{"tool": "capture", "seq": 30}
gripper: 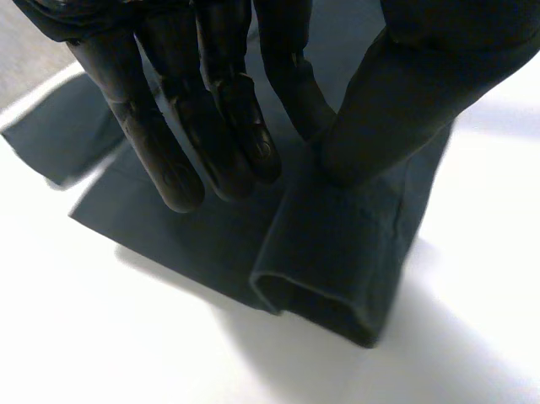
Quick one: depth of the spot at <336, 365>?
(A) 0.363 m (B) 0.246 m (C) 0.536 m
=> B
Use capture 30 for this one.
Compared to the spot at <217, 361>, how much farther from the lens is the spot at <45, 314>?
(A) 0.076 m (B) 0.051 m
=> B
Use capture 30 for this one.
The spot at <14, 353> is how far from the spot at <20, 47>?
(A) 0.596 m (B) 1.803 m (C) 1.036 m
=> A
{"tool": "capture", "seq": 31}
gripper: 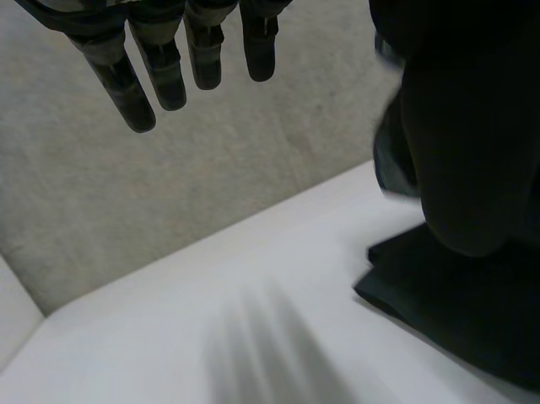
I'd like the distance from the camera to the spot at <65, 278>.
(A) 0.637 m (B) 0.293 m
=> A
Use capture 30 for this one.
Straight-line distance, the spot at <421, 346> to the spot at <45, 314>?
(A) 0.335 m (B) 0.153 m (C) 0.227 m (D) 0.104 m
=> A
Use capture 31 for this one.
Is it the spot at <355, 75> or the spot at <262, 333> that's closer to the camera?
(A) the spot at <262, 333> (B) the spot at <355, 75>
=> A
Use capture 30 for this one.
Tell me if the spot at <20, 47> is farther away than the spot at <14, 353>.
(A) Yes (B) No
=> A
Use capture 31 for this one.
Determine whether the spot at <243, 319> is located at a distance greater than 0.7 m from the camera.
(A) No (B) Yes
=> A
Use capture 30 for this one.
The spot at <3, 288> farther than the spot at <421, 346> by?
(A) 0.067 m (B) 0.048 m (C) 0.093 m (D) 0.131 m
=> C
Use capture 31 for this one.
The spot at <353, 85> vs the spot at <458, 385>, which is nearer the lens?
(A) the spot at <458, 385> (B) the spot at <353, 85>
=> A
